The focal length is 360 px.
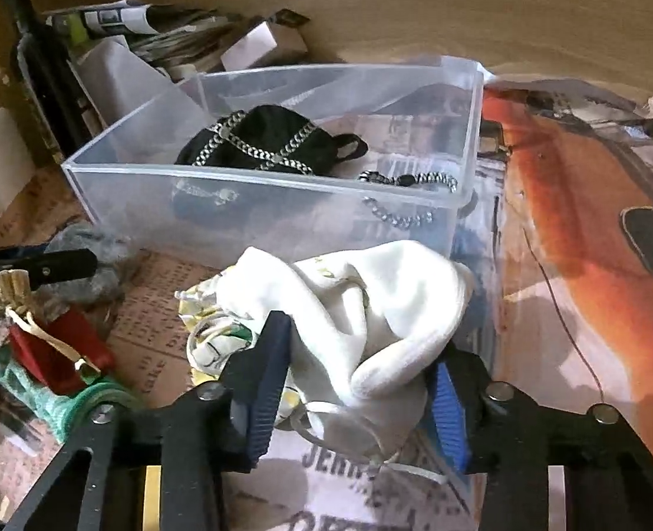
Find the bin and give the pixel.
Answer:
(267, 214)

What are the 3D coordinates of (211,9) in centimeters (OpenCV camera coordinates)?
(-16.0, -33.1, 37.4)

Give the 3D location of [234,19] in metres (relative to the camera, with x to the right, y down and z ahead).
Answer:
(-0.119, -0.294, 0.359)

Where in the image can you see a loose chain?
(409, 180)

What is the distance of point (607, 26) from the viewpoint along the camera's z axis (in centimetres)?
22.1

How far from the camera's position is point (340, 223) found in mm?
143

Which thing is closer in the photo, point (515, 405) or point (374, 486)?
point (515, 405)

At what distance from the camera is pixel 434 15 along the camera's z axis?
30.0 centimetres

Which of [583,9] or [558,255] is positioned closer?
[558,255]

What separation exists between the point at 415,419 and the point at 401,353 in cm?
2.8

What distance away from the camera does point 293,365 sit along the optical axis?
11.0 centimetres

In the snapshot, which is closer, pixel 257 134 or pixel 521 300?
pixel 521 300

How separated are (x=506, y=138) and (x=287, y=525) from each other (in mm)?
309

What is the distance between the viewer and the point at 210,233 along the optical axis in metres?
0.188

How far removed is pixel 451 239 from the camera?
0.423 feet

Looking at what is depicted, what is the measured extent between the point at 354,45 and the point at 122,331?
1.202 ft

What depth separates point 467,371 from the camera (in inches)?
3.44

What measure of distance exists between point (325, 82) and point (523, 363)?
0.246m

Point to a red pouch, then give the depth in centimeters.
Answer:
[62,345], 13.1 centimeters

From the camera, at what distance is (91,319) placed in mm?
200
